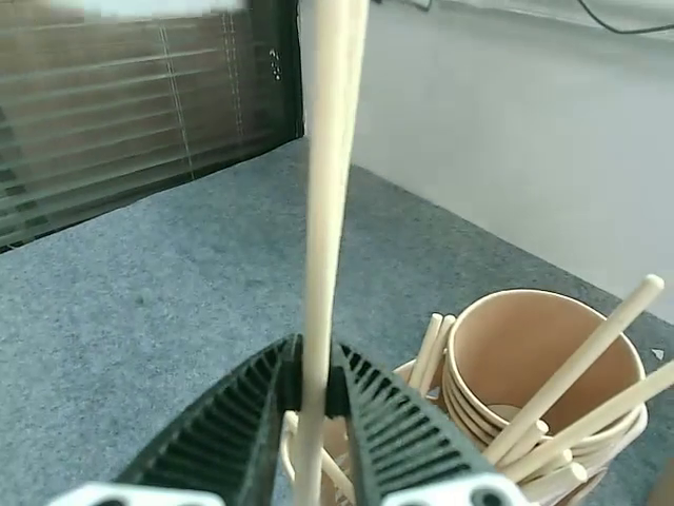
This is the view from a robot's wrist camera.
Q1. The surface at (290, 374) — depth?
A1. About 11 cm.

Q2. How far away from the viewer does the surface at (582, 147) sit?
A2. About 47 cm.

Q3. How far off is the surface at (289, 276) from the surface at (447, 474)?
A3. About 44 cm.

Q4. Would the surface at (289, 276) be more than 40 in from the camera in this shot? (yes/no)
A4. No.

